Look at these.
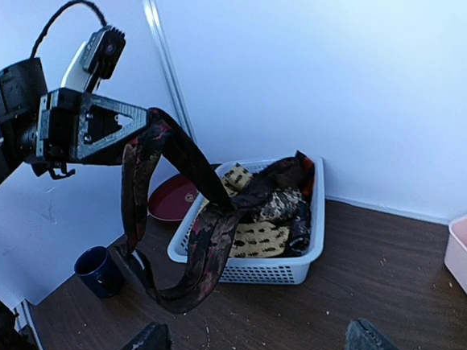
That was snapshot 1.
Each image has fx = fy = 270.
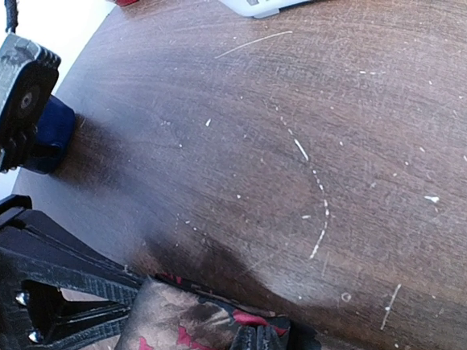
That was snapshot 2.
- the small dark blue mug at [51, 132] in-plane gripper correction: left 19.8 cm, up 5.5 cm
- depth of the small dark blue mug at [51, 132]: 21.4 cm
